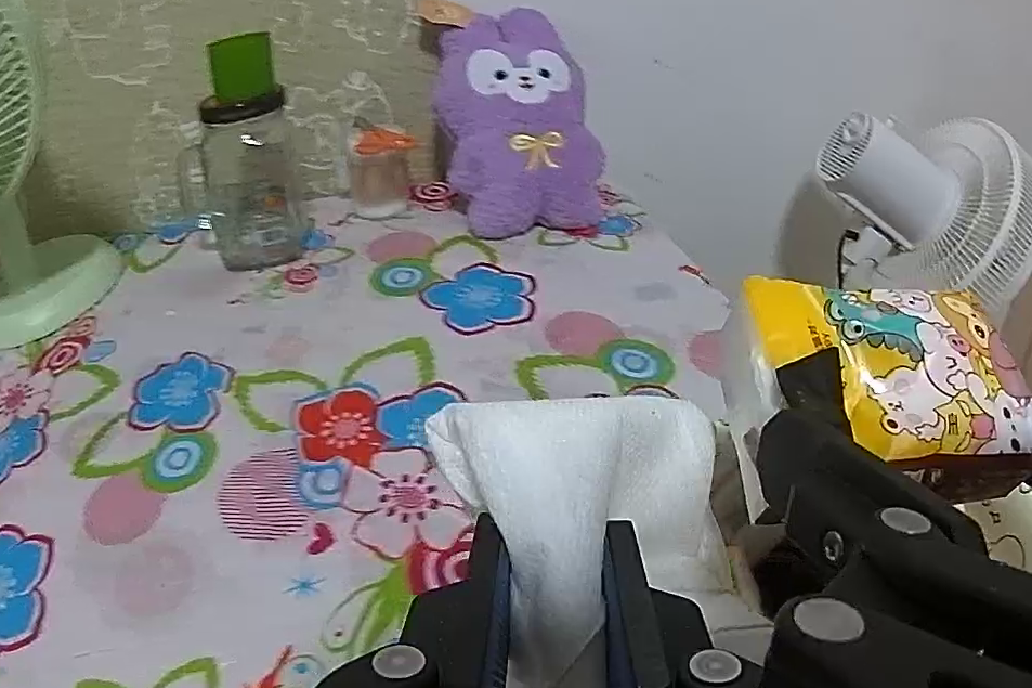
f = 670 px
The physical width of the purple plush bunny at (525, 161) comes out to 11.6 cm.
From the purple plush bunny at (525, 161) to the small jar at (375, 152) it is 12.5 cm.
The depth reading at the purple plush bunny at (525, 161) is 52.3 cm.
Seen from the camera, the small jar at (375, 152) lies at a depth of 52.0 cm.
